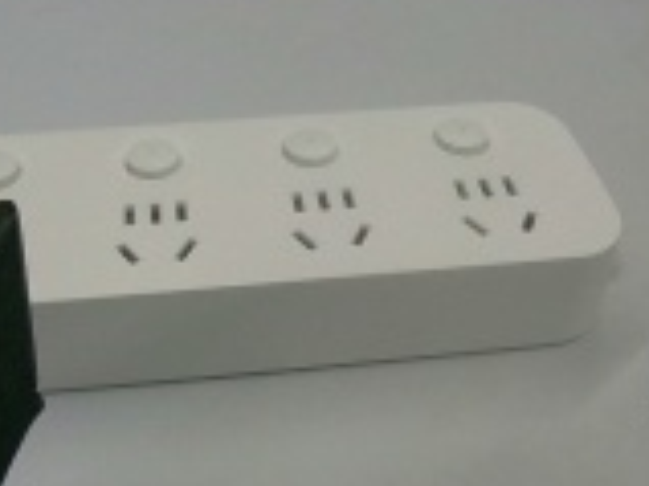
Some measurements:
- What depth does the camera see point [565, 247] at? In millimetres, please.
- It's 214 millimetres away.
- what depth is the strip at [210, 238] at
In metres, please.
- Somewhere near 0.213 metres.
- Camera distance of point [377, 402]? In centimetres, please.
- Point [377, 402] sits about 21.5 centimetres away.
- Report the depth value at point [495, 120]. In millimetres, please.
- The camera is 255 millimetres from point [495, 120].
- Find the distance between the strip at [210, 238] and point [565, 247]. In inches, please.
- Close to 3.3 inches.
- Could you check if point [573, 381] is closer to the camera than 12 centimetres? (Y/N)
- N
